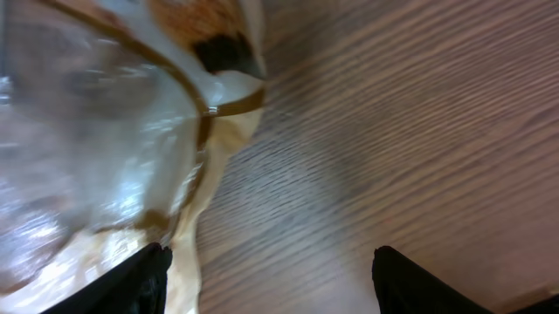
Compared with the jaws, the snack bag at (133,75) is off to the left.
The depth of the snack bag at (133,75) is 10.5 cm.
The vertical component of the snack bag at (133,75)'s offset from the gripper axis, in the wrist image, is 5.5 cm up.
